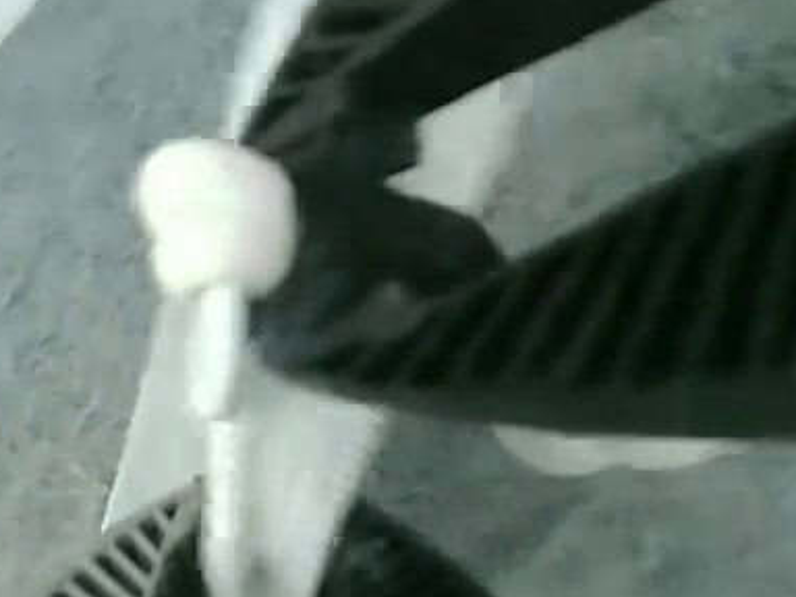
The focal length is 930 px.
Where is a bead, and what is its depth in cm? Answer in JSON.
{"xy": [214, 214], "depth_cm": 8.3}
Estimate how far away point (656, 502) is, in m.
0.225
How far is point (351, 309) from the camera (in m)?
0.084
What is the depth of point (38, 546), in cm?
30.4
